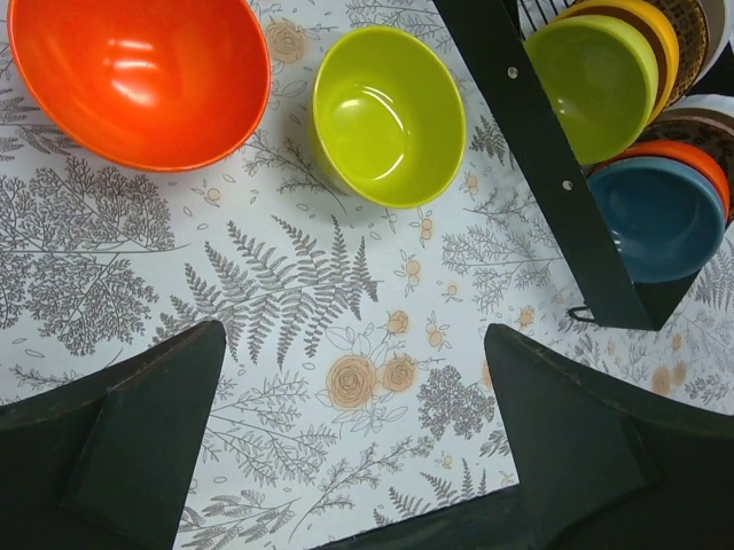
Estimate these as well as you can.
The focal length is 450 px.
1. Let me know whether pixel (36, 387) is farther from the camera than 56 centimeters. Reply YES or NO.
NO
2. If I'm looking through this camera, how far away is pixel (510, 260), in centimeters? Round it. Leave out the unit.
40
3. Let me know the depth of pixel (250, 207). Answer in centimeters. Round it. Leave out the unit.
29
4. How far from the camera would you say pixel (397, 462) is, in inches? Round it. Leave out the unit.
14
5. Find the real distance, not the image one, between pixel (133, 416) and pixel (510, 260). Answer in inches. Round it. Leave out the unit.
14
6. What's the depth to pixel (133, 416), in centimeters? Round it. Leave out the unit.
9
